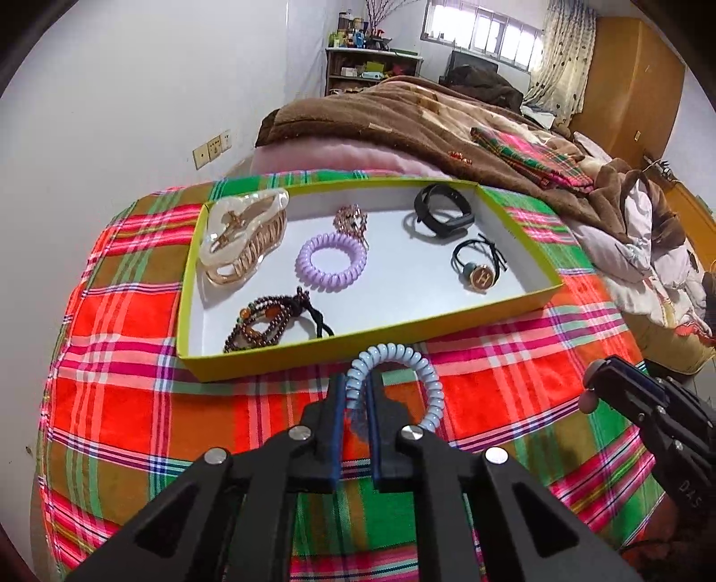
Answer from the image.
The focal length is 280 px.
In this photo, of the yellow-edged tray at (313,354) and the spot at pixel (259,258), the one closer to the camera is the yellow-edged tray at (313,354).
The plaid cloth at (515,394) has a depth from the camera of 15.6 centimeters.
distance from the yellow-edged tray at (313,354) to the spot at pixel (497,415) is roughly 12.0 centimeters
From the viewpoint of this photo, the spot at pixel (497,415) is 14.7 centimeters away.
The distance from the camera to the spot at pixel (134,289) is 17.6 centimeters.
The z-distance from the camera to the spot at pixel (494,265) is 22.7 centimeters.
